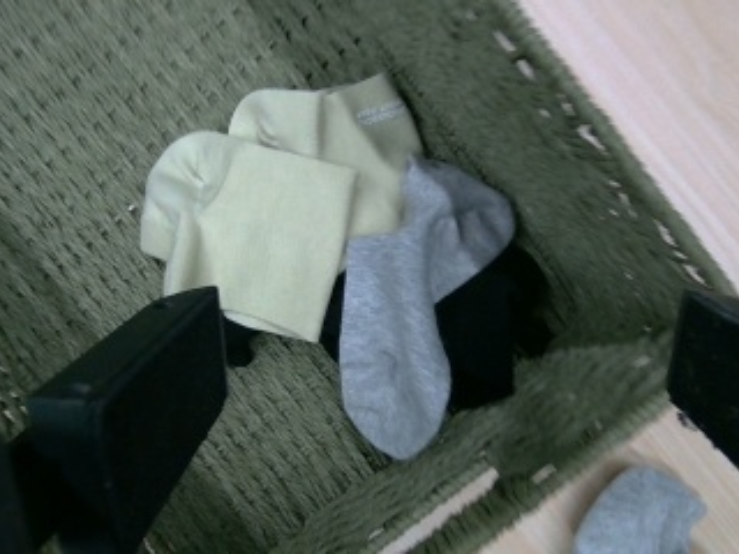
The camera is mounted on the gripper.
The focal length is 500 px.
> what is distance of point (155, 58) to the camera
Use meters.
Roughly 0.27 meters from the viewpoint.
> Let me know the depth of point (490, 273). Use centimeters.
Somewhere near 23 centimeters.
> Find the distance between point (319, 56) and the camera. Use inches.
Estimated at 10 inches.
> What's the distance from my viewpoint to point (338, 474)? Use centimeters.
It's about 26 centimeters away.
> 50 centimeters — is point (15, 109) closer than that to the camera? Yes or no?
Yes.
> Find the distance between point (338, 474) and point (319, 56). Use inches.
Estimated: 9 inches.
